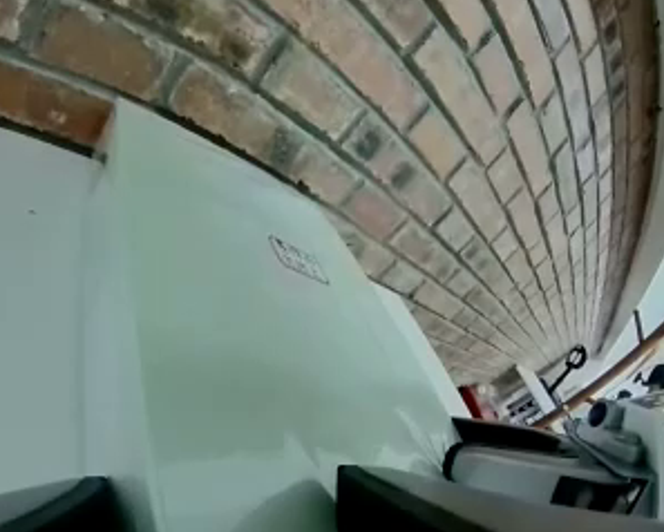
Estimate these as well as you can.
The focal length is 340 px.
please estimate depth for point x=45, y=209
I'd say 161 mm.
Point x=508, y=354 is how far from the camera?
I'd estimate 1453 mm.
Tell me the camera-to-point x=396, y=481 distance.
It's 75 mm away.
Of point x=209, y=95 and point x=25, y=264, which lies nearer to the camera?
Looks like point x=25, y=264.
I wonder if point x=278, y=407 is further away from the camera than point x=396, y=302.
Nope
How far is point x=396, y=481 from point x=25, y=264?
Somewhere around 189 mm.
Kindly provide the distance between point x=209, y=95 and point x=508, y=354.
approx 1555 mm
